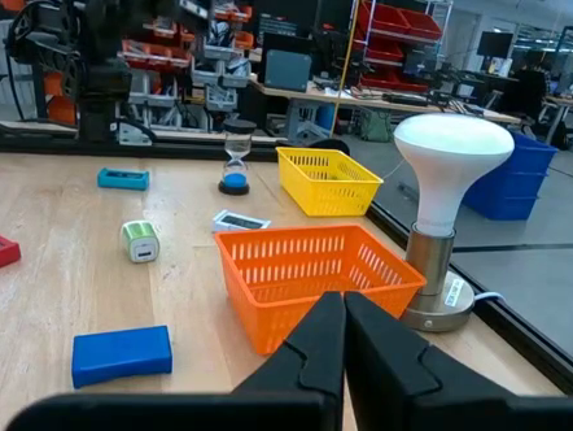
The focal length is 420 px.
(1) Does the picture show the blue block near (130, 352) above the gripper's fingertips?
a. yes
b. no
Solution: b. no
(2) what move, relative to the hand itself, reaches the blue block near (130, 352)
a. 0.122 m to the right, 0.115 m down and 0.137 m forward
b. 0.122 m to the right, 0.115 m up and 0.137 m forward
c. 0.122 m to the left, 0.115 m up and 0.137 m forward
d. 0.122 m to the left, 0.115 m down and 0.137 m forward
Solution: d. 0.122 m to the left, 0.115 m down and 0.137 m forward
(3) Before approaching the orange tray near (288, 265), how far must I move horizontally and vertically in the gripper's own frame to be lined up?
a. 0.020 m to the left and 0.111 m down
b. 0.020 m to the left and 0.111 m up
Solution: a. 0.020 m to the left and 0.111 m down
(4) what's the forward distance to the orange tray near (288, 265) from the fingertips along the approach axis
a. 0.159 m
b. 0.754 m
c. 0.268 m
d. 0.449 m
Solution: c. 0.268 m
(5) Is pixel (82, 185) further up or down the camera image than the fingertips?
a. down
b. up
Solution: b. up
